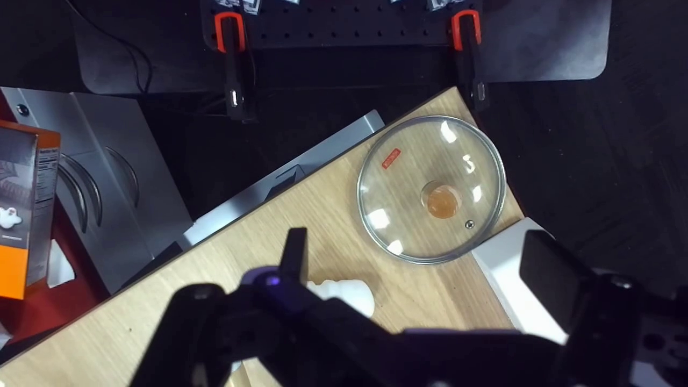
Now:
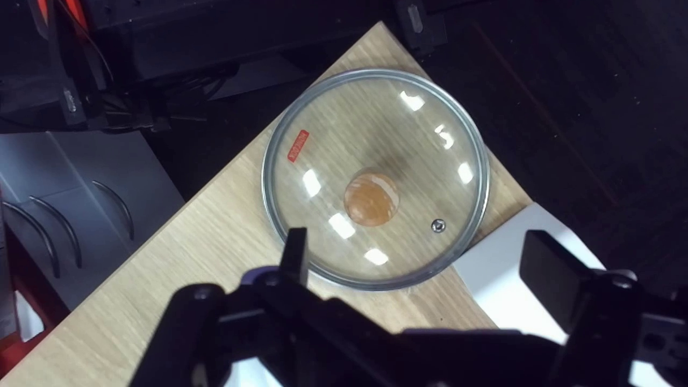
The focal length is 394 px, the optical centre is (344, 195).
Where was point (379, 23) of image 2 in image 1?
[454, 87]
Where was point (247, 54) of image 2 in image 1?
[358, 87]
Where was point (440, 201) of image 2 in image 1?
[469, 209]
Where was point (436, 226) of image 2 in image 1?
[468, 224]
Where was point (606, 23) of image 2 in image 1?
[550, 86]
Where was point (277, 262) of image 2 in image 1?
[352, 236]
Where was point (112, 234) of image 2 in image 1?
[121, 198]
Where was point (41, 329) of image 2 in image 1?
[70, 277]
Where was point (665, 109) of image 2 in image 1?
[582, 161]
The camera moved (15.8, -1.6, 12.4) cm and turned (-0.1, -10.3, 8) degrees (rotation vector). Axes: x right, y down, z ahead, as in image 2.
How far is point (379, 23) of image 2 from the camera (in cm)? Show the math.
Match in image 1: (454, 87)
Lens distortion: small
Without the rotation = (454, 87) rotated by (0.1, 10.3, -8) degrees = (517, 59)
Parallax in x = 517 - 379 = 138 px
Pixels from centre = 517 - 344 = 173 px
Depth = (focal length * move right - pixels from centre * move ahead) / parallax = (394 * 15.8 - 173 * 12.4) / 138 = (6225.2 - 2145.2) / 138 = 4080 / 138 = 29.6 cm
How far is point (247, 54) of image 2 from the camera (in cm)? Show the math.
Match in image 1: (358, 87)
Lens distortion: small
Without the rotation = (358, 87) rotated by (0.1, 10.3, -8) degrees = (414, 78)
Parallax in x = 414 - 247 = 167 px
Pixels from centre = 414 - 344 = 70 px
Depth = (focal length * move right - pixels from centre * move ahead) / parallax = (394 * 15.8 - 70 * 12.4) / 167 = (6225.2 - 868) / 167 = 5357.2 / 167 = 32.1 cm
